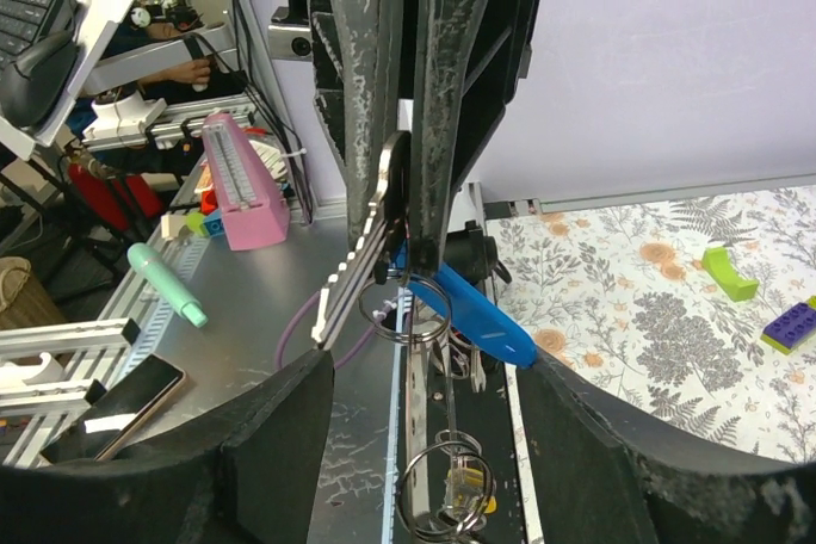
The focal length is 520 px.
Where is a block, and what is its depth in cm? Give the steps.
Pixel: (740, 286)
Edge pixels: (705, 251), (751, 297)
Apparent size = √((751 − 705)² + (297 − 251)²) = 65 px
True size ≈ 8.1 cm
Depth = focal length × true size / apparent size = 520 × 8.1 / 65 = 64.8 cm
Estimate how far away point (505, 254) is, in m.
0.746
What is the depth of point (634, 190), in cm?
89.4
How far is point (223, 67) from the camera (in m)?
0.728
